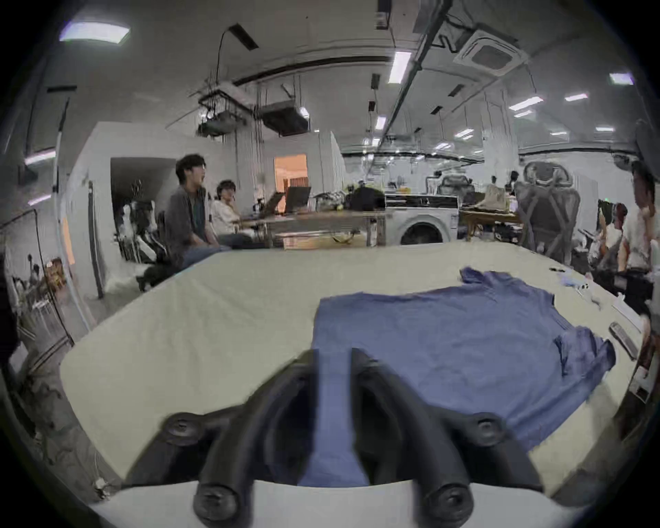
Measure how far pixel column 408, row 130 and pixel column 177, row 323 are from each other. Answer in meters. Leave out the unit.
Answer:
9.507
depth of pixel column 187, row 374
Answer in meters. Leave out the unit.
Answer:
0.250
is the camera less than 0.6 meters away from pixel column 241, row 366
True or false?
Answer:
true
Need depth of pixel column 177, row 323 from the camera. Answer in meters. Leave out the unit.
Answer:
0.390
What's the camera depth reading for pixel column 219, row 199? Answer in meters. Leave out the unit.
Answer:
1.733
